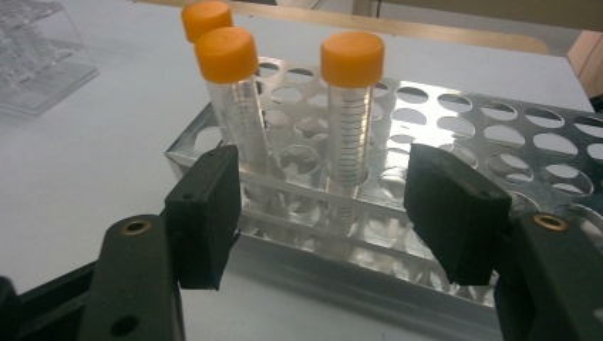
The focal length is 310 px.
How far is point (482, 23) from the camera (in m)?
1.857
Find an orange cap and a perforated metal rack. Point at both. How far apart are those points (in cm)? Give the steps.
Orange cap: pixel (353, 50), depth: about 9.6 cm
Perforated metal rack: pixel (531, 144), depth: about 15.1 cm
Offset across the image: about 10.0 cm
Depth offset = 15.1 - 9.6 = 5.5 cm
Distance = sqrt(offset across the image^2 + depth offset^2) = sqrt(10.0^2 + 5.5^2) = 11.4 cm
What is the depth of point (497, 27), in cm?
186.1
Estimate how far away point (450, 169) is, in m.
0.083
